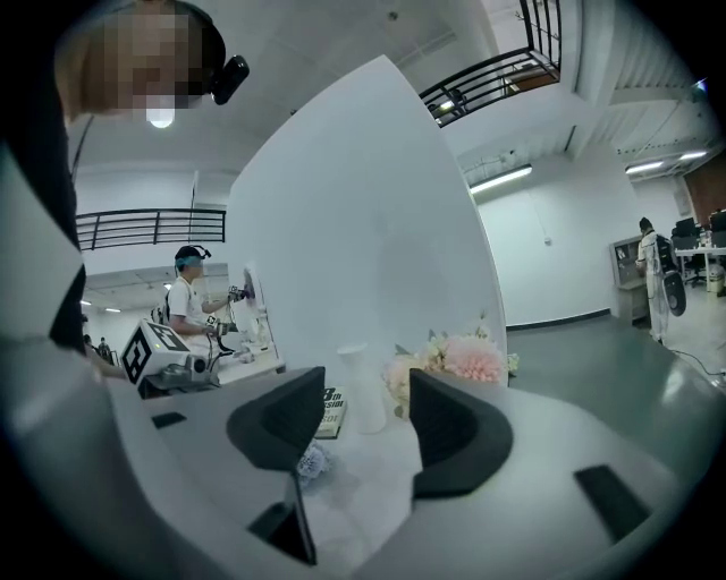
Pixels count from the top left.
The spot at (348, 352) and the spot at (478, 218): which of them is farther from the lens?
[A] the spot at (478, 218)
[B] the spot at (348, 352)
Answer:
[B] the spot at (348, 352)
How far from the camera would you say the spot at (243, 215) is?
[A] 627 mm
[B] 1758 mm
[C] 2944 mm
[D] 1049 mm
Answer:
[B] 1758 mm
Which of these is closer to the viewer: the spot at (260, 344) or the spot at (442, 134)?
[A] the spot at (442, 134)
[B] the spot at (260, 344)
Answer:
[A] the spot at (442, 134)
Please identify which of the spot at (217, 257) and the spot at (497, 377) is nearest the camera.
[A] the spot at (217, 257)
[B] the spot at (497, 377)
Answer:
[B] the spot at (497, 377)
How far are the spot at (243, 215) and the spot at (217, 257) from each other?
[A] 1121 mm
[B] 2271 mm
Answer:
[B] 2271 mm
